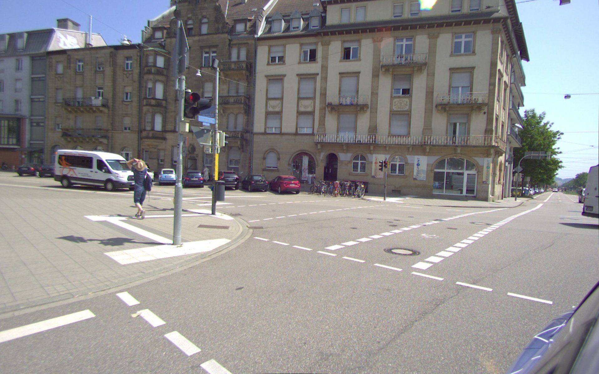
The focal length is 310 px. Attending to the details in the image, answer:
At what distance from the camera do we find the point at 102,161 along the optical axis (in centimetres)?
1985

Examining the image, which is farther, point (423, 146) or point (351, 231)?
point (423, 146)

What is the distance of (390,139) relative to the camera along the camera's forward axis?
29.1m

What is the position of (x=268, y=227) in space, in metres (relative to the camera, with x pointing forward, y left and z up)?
(9.82, 0.86, -1.35)

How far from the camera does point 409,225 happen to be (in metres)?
10.7

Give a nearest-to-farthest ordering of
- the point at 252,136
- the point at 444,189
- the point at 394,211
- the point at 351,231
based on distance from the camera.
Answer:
the point at 351,231, the point at 394,211, the point at 444,189, the point at 252,136

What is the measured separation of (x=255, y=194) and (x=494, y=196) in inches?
872

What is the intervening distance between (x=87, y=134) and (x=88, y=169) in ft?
77.5

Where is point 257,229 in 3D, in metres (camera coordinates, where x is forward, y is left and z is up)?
(9.23, 1.14, -1.33)

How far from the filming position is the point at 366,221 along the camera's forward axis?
11333 millimetres

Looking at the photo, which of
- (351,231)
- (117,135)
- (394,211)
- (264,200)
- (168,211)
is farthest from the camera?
(117,135)

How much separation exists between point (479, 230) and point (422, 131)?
20.6m

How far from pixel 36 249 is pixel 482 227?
1200cm

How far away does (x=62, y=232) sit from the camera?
6.93 meters

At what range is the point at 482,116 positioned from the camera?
1078 inches

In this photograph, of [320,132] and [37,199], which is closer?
[37,199]

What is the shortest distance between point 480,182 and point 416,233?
22.4 metres

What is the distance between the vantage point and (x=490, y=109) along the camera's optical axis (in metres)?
27.1

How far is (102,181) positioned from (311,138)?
61.6ft

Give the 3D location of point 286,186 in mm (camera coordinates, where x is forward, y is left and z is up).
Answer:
(25587, 752, -279)

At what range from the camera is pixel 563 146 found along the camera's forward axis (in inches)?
1892

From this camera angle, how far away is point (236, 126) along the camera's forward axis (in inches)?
1344
